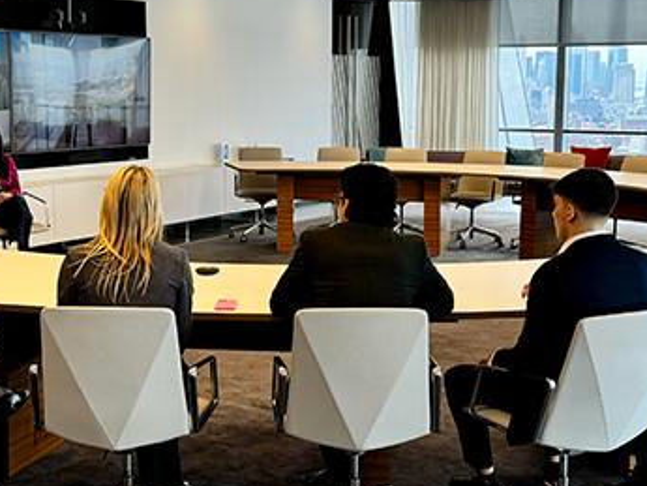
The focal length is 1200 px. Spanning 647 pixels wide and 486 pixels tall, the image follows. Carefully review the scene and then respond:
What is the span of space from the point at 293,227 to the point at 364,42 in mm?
4630

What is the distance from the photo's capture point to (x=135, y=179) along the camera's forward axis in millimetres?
4079

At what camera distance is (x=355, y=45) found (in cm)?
1580

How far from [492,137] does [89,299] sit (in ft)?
42.5

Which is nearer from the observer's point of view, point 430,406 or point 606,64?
point 430,406

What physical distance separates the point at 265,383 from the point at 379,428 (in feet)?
8.54

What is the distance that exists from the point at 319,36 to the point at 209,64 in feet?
7.69

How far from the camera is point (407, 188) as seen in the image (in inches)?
432

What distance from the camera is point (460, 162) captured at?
40.6ft

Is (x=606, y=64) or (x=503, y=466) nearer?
(x=503, y=466)

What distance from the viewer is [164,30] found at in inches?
479

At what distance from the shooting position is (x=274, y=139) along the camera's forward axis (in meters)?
13.9

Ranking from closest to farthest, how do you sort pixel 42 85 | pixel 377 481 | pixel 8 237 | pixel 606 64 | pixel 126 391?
pixel 126 391, pixel 377 481, pixel 8 237, pixel 42 85, pixel 606 64

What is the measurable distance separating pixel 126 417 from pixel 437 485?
153cm

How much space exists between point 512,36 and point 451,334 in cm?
966

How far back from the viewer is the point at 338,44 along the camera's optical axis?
50.9ft

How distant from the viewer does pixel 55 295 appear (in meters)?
4.70

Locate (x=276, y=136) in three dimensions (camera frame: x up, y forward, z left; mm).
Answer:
(1242, 13977, 544)

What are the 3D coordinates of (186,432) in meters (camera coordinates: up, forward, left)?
(-0.62, 3.92, 0.45)

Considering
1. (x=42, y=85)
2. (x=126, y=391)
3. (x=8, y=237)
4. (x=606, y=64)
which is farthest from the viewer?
(x=606, y=64)

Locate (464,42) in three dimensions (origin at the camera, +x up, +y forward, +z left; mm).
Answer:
(2739, 16406, -1923)

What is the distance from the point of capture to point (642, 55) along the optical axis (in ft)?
50.8

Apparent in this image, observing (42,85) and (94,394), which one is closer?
(94,394)
